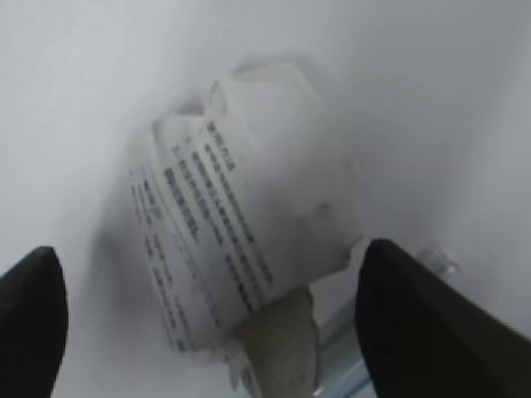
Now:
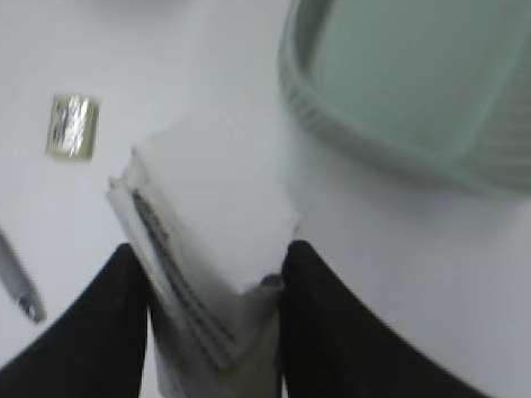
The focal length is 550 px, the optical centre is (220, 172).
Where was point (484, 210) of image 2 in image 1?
out of view
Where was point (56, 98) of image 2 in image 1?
out of view
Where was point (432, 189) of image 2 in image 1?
out of view
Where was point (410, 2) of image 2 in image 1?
out of view
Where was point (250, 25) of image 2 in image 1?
out of view
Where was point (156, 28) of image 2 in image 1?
out of view
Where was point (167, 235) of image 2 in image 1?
moved
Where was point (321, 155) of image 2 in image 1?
out of view
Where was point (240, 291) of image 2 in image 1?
moved
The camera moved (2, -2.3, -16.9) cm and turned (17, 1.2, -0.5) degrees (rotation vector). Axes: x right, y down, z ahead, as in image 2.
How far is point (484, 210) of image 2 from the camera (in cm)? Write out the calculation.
Match in image 1: out of view, so can't triangulate
Estimated depth ~ 31.3 cm
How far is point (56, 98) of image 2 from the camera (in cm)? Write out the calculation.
Match in image 1: out of view, so can't triangulate
Estimated depth ~ 30.0 cm
